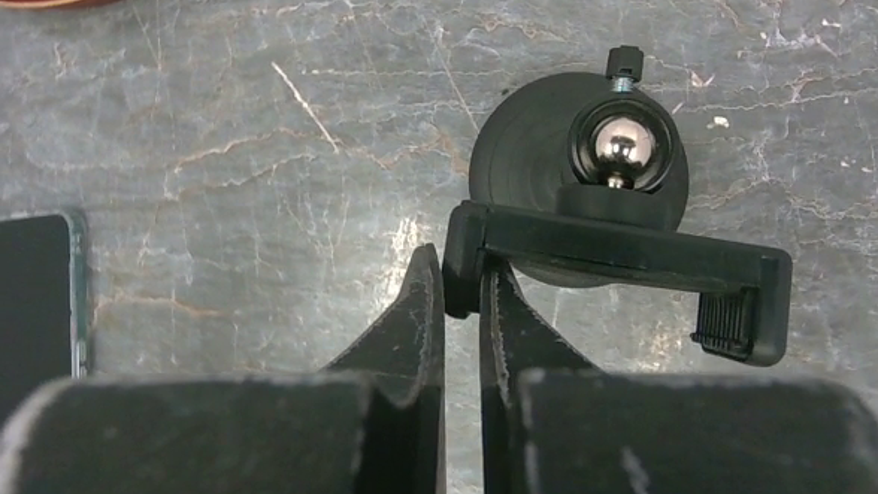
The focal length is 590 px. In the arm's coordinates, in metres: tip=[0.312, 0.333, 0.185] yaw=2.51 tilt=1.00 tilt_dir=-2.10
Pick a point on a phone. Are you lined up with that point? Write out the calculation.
Phone: at (41, 248)
Spot straight below the gripper: (523, 260)
Offset right in the picture ≈ -0.287 m
Offset up in the picture ≈ 0.010 m
Picture right, in the arm's axes = (cos(yaw), sin(yaw)) = (cos(2.51), sin(2.51)) = (-0.807, 0.590)
Picture up, in the arm's axes = (-sin(yaw), cos(yaw)) = (-0.590, -0.807)
Move = offset right * picture right + offset up * picture up = -0.287 * (-0.807, 0.590) + 0.010 * (-0.590, -0.807) = (0.226, -0.177) m
New position = tip + move = (0.312, 0.333) + (0.226, -0.177) = (0.538, 0.156) m
Length of the move = sqrt(0.226^2 + (-0.177)^2) = 0.287 m
Lined up (within 0.02 m)? 0.287 >= 0.02, so no
